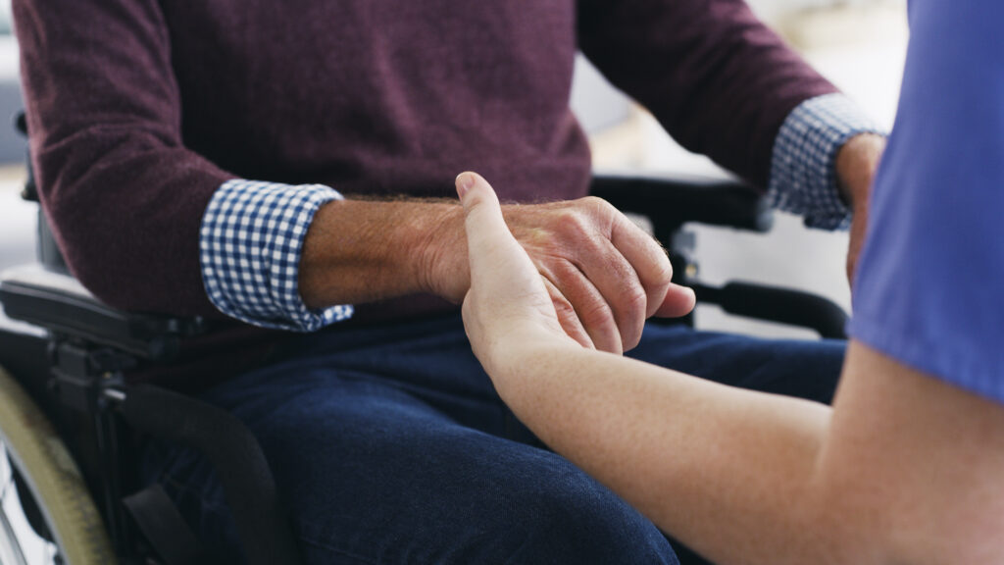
- width (the checkered shirt cuff at pixel (x=261, y=253)): 107 millimeters
- range to the wheelchair armrest at pixel (x=685, y=200): 1239 millimeters
- camera depth of the checkered shirt cuff at pixel (x=261, y=253): 943 millimeters
- distance camera to the dark blue jeans: 898 millimeters
